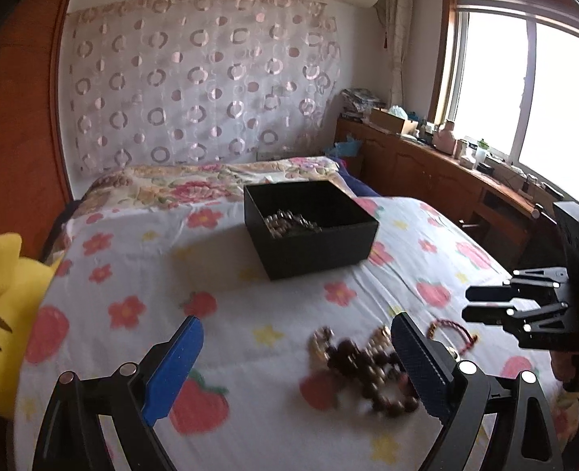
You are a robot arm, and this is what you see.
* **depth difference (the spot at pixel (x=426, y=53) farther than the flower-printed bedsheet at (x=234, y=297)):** 1.2 m
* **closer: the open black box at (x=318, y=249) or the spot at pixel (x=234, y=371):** The spot at pixel (x=234, y=371)
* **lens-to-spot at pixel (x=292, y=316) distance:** 0.2 m
